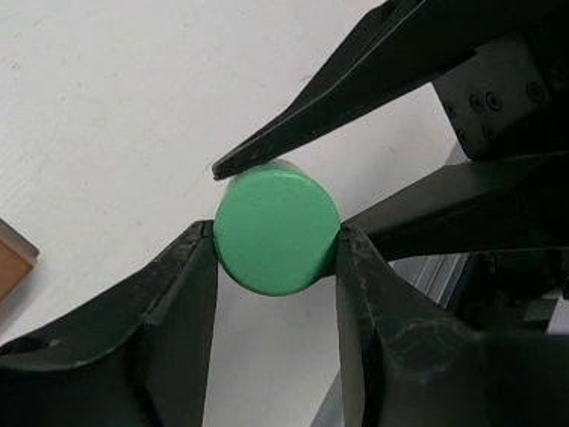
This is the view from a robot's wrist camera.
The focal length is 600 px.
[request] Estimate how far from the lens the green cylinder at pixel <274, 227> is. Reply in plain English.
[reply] The z-distance from the camera to the green cylinder at pixel <274, 227> is 13.8cm.
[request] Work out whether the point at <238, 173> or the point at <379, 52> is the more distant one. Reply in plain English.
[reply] As for the point at <238, 173> and the point at <379, 52>, the farther away is the point at <238, 173>.
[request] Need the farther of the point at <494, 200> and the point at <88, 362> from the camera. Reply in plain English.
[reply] In this photo, of the point at <494, 200> and the point at <88, 362>, the more distant one is the point at <494, 200>.
